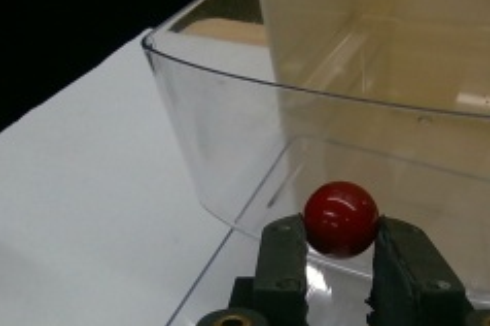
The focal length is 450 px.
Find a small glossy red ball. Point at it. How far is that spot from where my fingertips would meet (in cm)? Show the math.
Where the fingertips would meet: pixel (339, 252), depth ≈ 11.2 cm
Small glossy red ball: pixel (338, 215), depth ≈ 10.7 cm
Ahead = object depth − fingertip depth = 10.7 − 11.2 = -0.5 cm
Right of the fingertips ≈ -0.1 cm
Down from the fingertips ≈ -0.9 cm
Straight-line distance = √(ahead² + right² + down²) = √((-0.5)² + (-0.1)² + (-0.9)²) = 1.0 cm
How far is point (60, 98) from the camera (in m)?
0.442
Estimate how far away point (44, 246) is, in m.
0.303
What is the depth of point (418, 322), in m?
0.075
